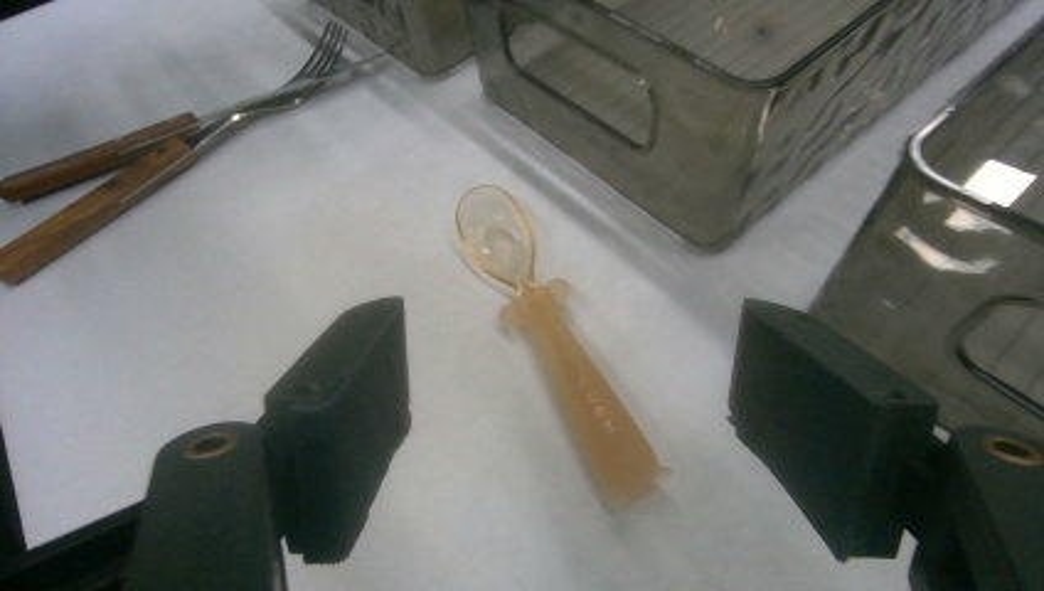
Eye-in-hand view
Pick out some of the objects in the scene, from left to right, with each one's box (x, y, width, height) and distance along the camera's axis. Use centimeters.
1. orange plastic spoon: [456, 185, 209, 320]; 22.4 cm
2. gray plastic basket: [468, 0, 549, 249]; 15.9 cm
3. gray plastic basket: [810, 25, 234, 413]; 12.9 cm

